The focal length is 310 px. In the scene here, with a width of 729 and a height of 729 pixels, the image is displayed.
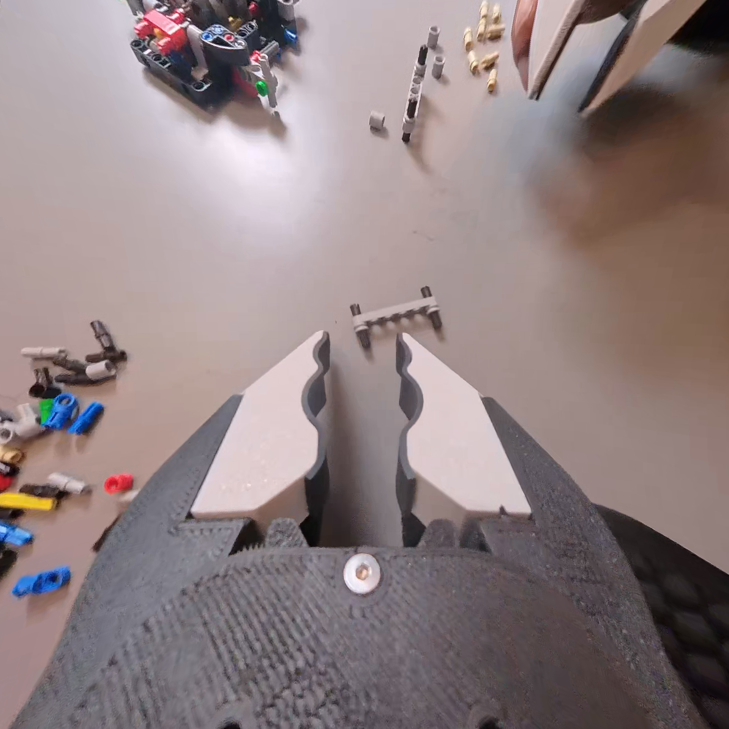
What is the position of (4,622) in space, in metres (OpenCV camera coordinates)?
(-0.149, 0.107, 0.127)

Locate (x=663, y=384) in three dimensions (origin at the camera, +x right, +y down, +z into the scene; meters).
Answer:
(0.165, 0.011, 0.169)

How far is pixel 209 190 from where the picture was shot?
17.6 cm

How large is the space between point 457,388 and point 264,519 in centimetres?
6.6

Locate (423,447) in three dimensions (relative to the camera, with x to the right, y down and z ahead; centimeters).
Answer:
(1.5, 2.1, 7.7)

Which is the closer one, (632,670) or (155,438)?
(632,670)

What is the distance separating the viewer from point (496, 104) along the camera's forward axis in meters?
0.20

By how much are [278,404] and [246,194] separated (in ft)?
0.48

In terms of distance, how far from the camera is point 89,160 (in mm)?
175

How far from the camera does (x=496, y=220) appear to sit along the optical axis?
18.5 centimetres

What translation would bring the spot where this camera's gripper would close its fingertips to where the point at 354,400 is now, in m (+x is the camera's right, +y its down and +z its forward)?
(-0.005, 0.033, 0.004)

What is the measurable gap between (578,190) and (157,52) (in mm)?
268

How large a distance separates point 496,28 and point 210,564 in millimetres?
331

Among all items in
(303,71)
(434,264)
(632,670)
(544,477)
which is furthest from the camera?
(303,71)

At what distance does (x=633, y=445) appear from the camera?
161 millimetres

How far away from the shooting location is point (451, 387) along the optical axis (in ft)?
0.32

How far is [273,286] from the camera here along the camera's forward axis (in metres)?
0.17

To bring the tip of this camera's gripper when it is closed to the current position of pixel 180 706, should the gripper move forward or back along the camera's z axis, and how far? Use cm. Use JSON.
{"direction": "back", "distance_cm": 11.5}

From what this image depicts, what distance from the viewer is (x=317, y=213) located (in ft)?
0.58

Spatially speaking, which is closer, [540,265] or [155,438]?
[155,438]

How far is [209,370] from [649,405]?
23.4 cm

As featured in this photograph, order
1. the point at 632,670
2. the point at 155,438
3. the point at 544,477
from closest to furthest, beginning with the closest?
1. the point at 632,670
2. the point at 544,477
3. the point at 155,438

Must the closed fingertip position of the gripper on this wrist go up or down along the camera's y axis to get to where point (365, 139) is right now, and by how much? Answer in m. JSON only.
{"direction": "up", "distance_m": 0.126}

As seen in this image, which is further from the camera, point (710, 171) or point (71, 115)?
point (710, 171)

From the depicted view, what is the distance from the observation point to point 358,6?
214 mm

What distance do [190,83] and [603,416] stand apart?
0.984 feet

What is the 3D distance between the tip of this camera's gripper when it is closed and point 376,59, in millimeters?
197
